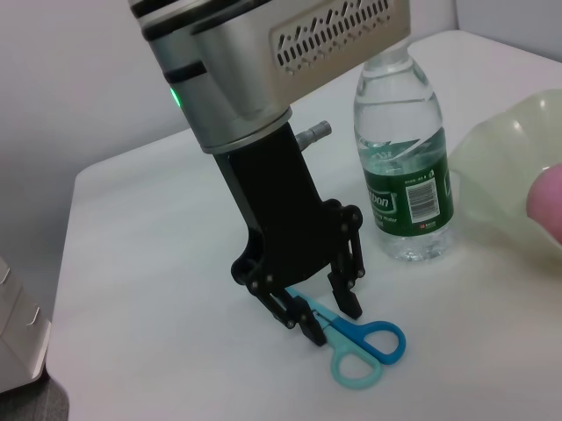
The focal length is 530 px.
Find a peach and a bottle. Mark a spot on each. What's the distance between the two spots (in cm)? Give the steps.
Peach: pixel (547, 201), depth: about 34.9 cm
Bottle: pixel (403, 167), depth: about 35.6 cm
Difference across the image: about 9.4 cm
Depth difference = 35.6 - 34.9 = 0.7 cm
Total distance = sqrt(difference across the image^2 + depth difference^2) = sqrt(9.4^2 + 0.7^2) = 9.4 cm
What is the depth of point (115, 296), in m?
0.471
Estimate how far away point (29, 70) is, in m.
0.678
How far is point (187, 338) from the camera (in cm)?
40.1
